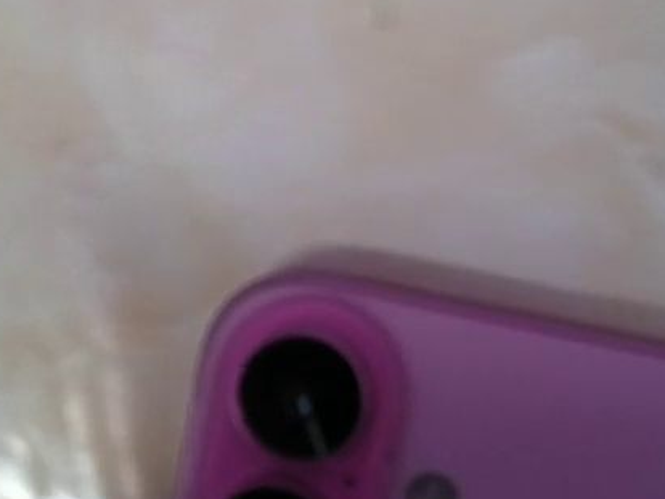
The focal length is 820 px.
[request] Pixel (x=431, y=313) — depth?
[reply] Approx. 88 millimetres
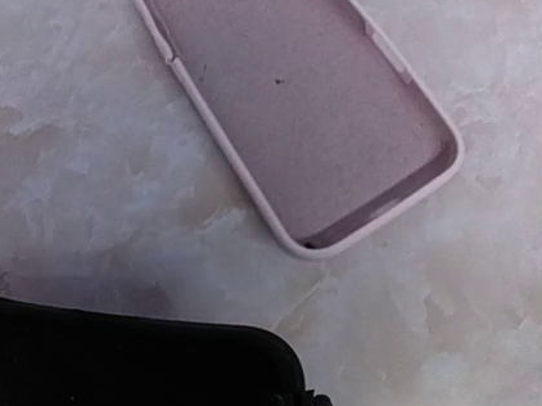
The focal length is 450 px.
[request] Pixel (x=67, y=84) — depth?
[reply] Approx. 172 millimetres
